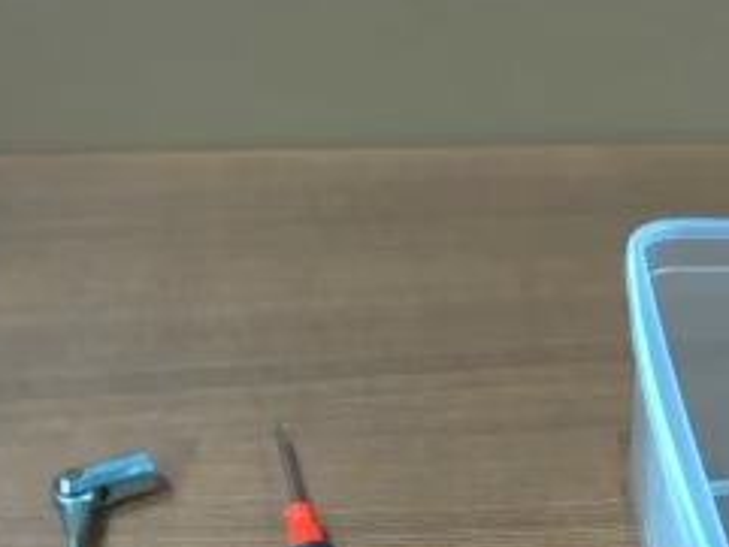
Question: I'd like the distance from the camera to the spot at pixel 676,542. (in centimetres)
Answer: ~24 centimeters.

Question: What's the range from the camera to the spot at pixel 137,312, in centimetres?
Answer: ~47 centimeters.

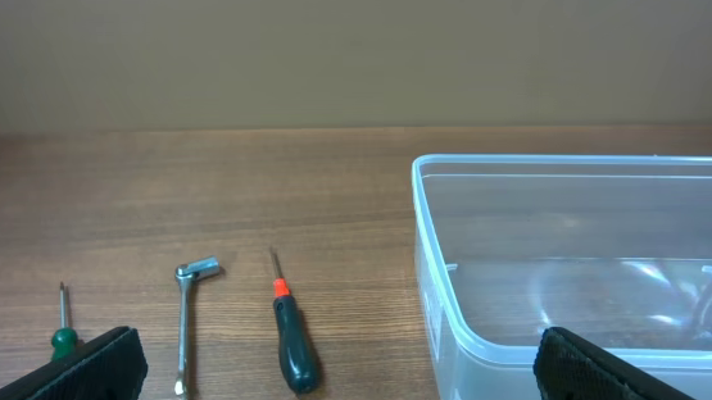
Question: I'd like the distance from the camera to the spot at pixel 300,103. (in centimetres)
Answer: ~60 centimeters.

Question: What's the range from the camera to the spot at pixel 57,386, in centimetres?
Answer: ~7 centimeters.

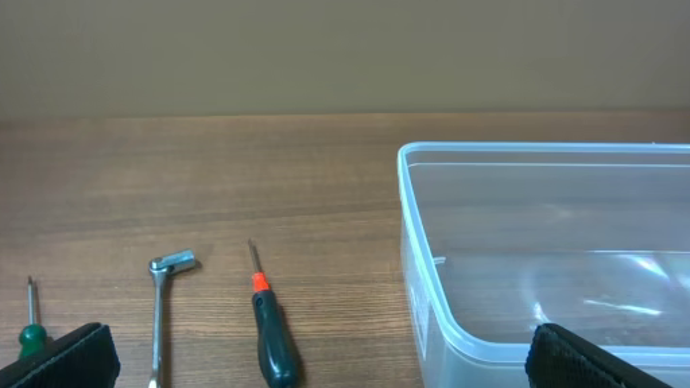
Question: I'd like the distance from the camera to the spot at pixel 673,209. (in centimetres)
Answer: ~35 centimeters.

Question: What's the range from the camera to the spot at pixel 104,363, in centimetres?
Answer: ~9 centimeters.

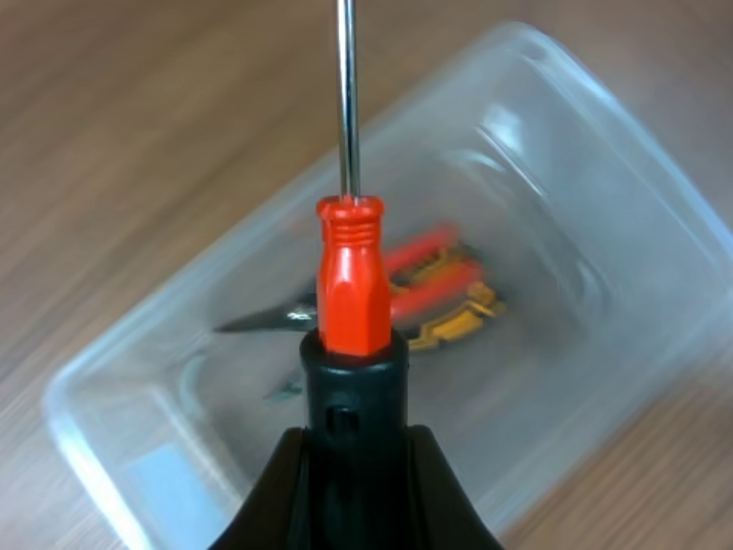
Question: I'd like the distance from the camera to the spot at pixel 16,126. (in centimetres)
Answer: ~35 centimeters.

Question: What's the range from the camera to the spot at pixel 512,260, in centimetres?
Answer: ~34 centimeters.

